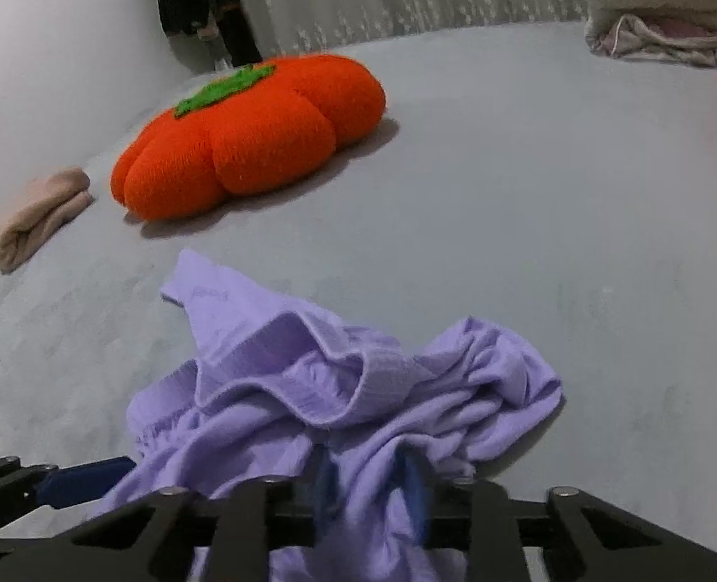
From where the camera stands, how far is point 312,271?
347mm

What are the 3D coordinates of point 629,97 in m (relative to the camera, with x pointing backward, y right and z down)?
(-0.498, 0.347, -0.264)

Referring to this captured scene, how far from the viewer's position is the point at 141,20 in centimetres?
202.6

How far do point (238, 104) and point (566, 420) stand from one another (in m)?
0.457

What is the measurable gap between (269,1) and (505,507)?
107.50 inches

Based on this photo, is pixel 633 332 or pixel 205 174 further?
pixel 205 174

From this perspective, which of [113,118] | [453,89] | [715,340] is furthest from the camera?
[113,118]

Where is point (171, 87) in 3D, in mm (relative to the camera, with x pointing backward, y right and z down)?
(-2340, -1050, -1184)

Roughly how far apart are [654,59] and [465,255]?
0.667 meters

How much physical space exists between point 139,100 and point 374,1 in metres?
1.297

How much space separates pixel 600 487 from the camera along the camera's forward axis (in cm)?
16.4

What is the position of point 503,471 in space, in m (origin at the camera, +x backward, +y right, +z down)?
(-0.173, 0.059, 0.072)

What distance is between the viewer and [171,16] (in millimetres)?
2076

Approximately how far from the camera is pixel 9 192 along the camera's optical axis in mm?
1515

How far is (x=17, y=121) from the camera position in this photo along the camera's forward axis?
4.946 ft

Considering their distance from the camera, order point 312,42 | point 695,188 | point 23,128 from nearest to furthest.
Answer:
point 695,188
point 23,128
point 312,42

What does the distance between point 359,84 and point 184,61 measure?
2405mm

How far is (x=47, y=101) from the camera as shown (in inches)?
63.93

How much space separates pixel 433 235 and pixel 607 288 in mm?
135

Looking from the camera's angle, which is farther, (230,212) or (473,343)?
(230,212)

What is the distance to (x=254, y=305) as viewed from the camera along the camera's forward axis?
0.936 feet

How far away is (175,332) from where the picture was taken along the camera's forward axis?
0.338m

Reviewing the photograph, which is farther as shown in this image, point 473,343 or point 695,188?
point 695,188
